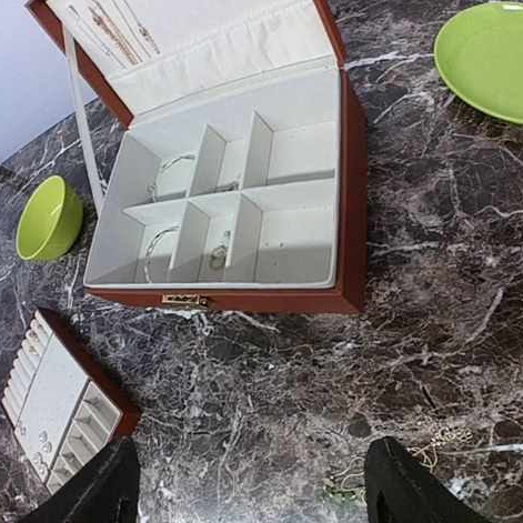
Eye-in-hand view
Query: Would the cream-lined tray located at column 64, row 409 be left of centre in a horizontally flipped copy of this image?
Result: no
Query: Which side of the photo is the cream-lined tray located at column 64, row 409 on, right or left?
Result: left
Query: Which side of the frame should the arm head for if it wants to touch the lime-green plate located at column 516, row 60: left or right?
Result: right
